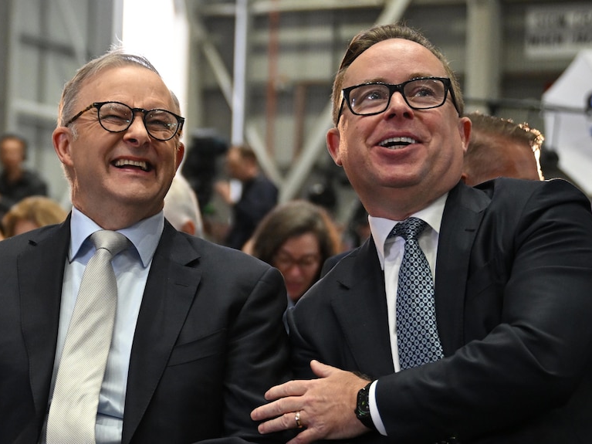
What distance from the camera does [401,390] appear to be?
154 centimetres

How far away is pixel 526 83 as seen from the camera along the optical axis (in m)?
9.64

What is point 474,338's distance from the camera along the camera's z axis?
5.36 ft

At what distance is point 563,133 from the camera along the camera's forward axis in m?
6.12

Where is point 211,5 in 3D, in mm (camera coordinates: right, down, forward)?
(-1122, -2891, 11293)

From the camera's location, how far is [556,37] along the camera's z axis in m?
9.44

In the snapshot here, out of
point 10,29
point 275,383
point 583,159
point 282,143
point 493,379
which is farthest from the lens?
point 282,143

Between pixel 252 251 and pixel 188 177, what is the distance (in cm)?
363

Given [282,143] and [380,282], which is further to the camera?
[282,143]

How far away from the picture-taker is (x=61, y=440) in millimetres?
1632

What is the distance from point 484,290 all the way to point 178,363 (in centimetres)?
63

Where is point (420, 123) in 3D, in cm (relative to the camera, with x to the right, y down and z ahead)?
(26, -21, 180)

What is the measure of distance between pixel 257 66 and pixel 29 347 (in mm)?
9600

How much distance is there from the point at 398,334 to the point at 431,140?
1.38 feet

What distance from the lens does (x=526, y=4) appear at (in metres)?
9.64

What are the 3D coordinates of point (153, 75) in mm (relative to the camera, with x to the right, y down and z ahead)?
(-319, -329, 1899)

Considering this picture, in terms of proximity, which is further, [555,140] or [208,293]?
[555,140]

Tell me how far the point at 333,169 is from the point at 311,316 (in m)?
7.06

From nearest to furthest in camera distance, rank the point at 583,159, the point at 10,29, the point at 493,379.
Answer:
the point at 493,379
the point at 583,159
the point at 10,29

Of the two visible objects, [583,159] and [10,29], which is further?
[10,29]

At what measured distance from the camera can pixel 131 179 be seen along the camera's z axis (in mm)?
1809

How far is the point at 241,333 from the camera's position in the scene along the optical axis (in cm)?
179

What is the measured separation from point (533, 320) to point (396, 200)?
43 centimetres
